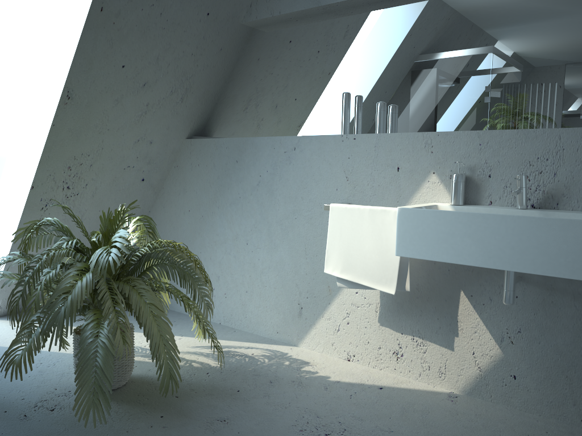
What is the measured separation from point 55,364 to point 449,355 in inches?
78.7

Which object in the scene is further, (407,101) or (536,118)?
(407,101)

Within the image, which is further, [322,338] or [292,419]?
[322,338]

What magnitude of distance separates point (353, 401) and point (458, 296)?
68cm

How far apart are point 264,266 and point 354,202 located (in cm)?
75

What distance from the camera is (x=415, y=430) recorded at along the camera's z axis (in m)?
2.03

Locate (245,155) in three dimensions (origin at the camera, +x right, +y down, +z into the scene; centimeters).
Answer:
(-28, -38, 311)

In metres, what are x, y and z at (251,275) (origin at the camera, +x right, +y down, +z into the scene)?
(-0.25, 0.36, 3.15)

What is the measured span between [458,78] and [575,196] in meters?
0.77

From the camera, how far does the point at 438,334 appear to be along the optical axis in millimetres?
2423

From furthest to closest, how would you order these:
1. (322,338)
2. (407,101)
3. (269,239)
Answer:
(269,239) > (322,338) > (407,101)

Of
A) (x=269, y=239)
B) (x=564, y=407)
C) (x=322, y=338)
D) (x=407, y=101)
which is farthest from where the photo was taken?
(x=269, y=239)

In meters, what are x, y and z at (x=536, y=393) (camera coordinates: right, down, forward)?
(1.06, 0.75, 2.17)

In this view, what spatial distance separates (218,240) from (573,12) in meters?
2.28

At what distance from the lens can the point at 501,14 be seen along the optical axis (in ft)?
7.42

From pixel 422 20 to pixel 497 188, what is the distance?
3.04 feet

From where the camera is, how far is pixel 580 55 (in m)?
2.08

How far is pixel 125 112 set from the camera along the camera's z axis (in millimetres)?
2955

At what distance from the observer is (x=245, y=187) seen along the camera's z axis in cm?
313

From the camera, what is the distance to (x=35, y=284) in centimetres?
211

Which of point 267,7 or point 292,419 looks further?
point 267,7

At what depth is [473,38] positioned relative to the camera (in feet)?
7.69

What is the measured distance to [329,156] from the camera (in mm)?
2732
